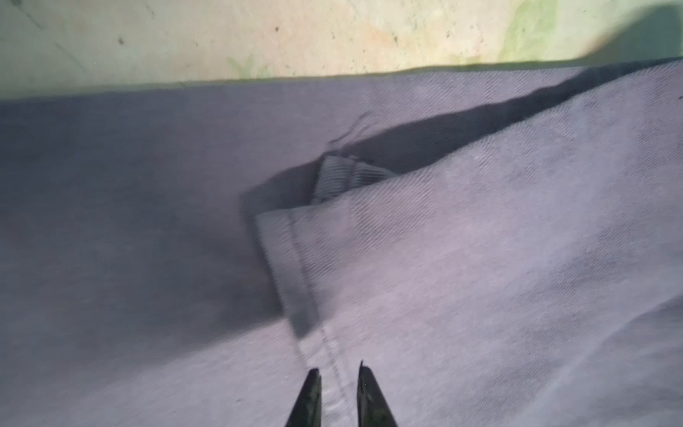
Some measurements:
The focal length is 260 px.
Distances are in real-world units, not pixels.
**Question:** Say how far the point at (375, 90) is from the point at (508, 402).
**Answer:** The actual distance between the point at (375, 90) and the point at (508, 402) is close to 18.3 cm.

**Question:** Please identify which of the point at (375, 90) and the point at (508, 402) is nearest the camera.
**Answer:** Between the point at (375, 90) and the point at (508, 402), the one that comes first in depth is the point at (375, 90).

**Question:** Is the point at (544, 61) more in the foreground than the point at (102, 300)? True or false?
**Answer:** False

**Question:** What depth does the camera see the point at (232, 139) at?
**Answer:** Looking through the camera, the point at (232, 139) is about 11.4 cm away.

**Question:** Assess if the point at (205, 224) is at a larger distance from the camera than the point at (528, 358). True or false?
**Answer:** False

